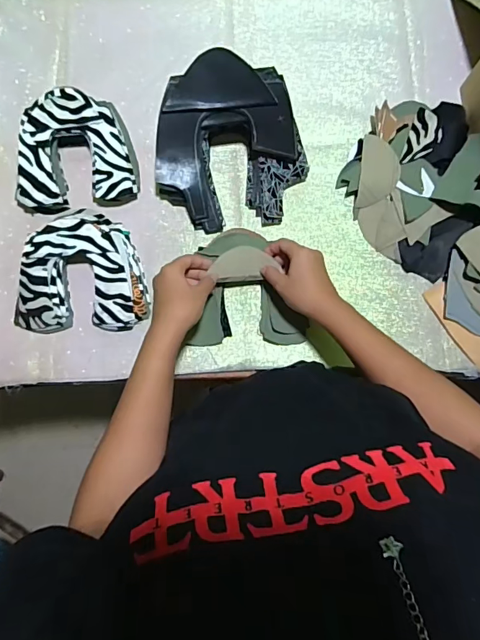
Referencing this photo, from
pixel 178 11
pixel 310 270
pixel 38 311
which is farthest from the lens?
pixel 178 11

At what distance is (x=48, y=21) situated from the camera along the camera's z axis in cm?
66.2

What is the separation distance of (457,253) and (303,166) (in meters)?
0.233

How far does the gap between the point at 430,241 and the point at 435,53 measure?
0.295 meters

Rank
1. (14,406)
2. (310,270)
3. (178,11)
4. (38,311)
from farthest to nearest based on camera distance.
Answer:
(14,406) > (178,11) > (38,311) > (310,270)

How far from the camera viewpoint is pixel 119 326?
58.5 cm

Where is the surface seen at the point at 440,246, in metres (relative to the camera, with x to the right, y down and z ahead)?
(0.269, -0.100, 0.586)

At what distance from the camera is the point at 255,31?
2.117 ft

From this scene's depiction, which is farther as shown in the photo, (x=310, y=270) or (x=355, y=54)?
(x=355, y=54)

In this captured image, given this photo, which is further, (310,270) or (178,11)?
(178,11)

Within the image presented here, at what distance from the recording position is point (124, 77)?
25.66 inches

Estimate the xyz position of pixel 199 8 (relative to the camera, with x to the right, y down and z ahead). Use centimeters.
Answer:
(-6.2, -48.1, 65.3)

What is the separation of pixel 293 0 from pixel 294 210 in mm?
333

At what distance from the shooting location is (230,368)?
589mm

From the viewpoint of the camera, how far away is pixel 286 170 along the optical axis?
0.598 meters

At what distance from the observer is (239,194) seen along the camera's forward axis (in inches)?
24.51

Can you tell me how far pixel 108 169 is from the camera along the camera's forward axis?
1.942 feet

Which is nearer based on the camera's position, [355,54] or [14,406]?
[355,54]

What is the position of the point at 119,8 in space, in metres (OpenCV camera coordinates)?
(-0.189, -0.489, 0.666)

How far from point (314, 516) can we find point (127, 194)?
20.07 inches

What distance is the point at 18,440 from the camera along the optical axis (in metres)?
1.370

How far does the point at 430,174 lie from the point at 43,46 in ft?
1.994

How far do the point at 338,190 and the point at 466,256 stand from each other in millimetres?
189
